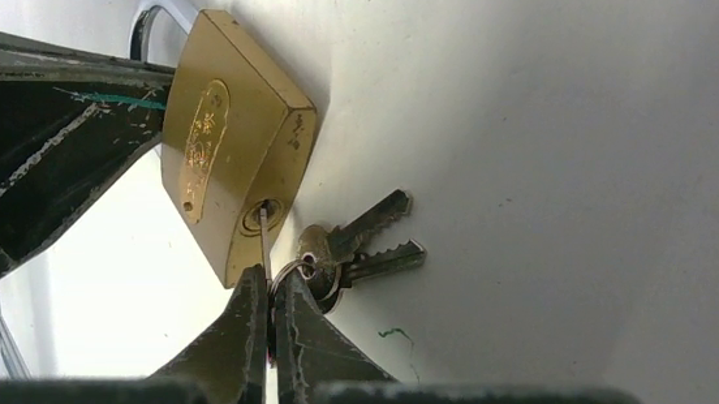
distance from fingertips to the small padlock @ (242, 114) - 44 mm.
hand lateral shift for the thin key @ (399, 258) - 29 mm right.
